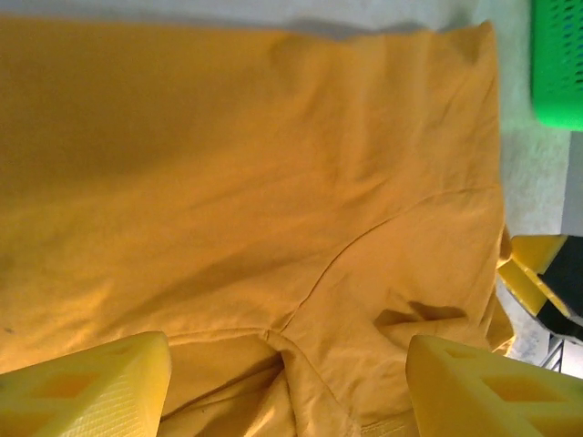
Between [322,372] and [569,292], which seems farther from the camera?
[569,292]

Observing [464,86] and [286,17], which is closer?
[286,17]

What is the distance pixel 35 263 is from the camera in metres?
0.116

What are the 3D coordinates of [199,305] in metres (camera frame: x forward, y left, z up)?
(0.154, 0.037, -0.036)

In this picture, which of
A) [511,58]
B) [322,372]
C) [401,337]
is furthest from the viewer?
[511,58]

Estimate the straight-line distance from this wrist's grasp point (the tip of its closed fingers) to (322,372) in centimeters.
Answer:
11.2

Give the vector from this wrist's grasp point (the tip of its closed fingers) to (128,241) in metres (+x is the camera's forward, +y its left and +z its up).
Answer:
(0.040, 0.060, 0.027)

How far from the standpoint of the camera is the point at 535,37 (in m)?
0.339

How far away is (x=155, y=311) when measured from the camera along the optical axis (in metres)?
0.141

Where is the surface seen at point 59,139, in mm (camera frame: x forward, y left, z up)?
(116, 74, 27)

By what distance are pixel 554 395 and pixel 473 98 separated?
218mm

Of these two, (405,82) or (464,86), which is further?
(464,86)

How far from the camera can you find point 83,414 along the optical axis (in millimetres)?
57

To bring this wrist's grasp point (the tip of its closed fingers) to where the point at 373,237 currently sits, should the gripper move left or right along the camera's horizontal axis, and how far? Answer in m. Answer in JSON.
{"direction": "right", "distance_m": 0.049}

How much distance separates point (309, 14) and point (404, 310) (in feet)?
0.610

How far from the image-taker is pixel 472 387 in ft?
0.214

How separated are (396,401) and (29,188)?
26.0 centimetres

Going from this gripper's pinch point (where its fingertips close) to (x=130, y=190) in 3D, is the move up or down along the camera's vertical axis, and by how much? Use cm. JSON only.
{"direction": "up", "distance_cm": 4.6}

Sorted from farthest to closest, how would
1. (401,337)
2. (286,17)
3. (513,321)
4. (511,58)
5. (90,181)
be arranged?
(513,321)
(511,58)
(401,337)
(286,17)
(90,181)

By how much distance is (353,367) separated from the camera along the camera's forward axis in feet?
0.677

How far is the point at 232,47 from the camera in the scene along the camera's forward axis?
152 millimetres

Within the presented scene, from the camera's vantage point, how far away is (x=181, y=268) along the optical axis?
0.484ft

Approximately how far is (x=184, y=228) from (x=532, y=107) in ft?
1.291

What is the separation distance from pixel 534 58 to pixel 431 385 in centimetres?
39.2

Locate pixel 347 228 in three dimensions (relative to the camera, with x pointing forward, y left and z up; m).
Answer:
(0.192, -0.033, -0.004)

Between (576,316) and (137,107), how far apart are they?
290mm

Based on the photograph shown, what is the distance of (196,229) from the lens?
0.151 metres
